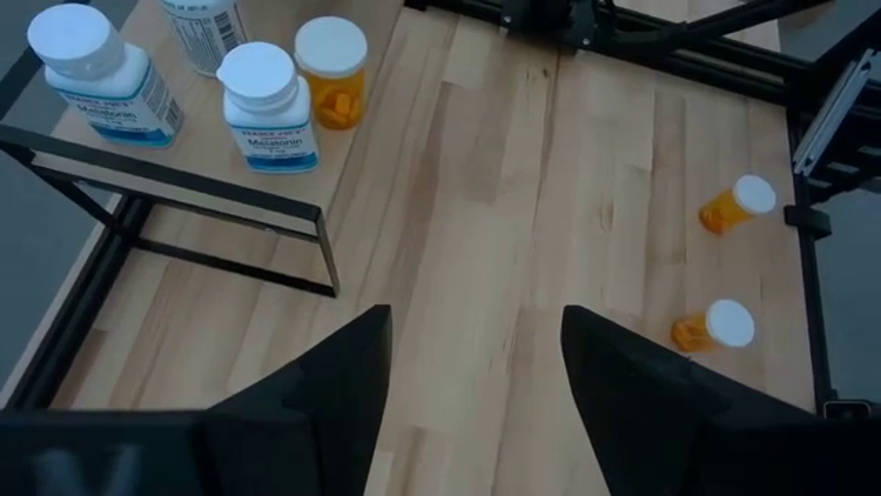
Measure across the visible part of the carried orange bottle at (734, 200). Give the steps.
True size: about 3.9 cm
Endpoints: (730, 189), (744, 221)
Size in the image = sqrt((744 - 730)^2 + (221 - 189)^2) = 35 px
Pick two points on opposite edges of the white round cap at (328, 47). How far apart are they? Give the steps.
True size: about 4.4 cm
Endpoints: (295, 47), (366, 47)
Size in the image = 366 - 295 = 71 px
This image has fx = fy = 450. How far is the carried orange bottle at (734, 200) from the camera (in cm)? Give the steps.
Depth = focal length * true size / size in the image = 450 * 3.9 / 35 = 50.1 cm
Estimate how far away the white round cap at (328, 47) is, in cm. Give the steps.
Depth = focal length * true size / size in the image = 450 * 4.4 / 71 = 27.9 cm
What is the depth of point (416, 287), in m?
0.456
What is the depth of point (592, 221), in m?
0.514
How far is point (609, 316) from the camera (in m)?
0.476
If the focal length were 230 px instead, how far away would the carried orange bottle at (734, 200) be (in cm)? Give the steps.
Depth = focal length * true size / size in the image = 230 * 3.9 / 35 = 25.6 cm
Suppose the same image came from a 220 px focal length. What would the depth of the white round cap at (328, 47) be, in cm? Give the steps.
Depth = focal length * true size / size in the image = 220 * 4.4 / 71 = 13.6 cm
